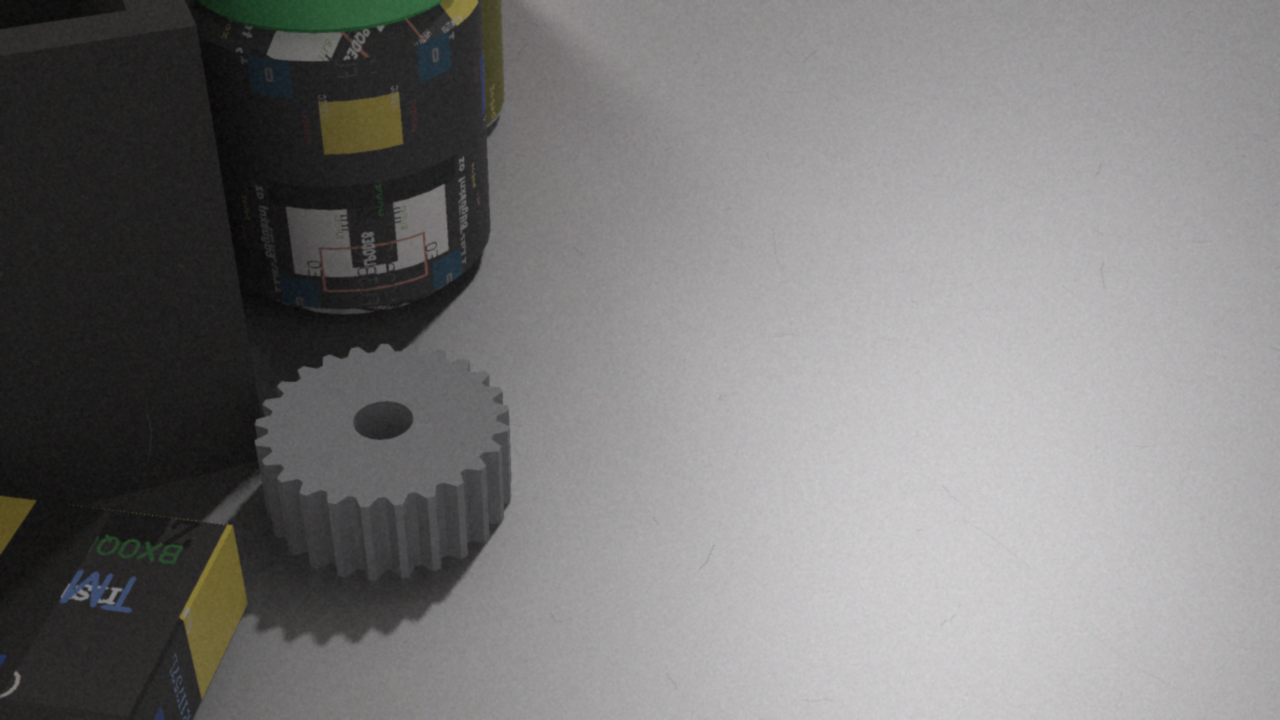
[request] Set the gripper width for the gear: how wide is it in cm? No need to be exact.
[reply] 6
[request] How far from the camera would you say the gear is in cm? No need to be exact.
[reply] 35
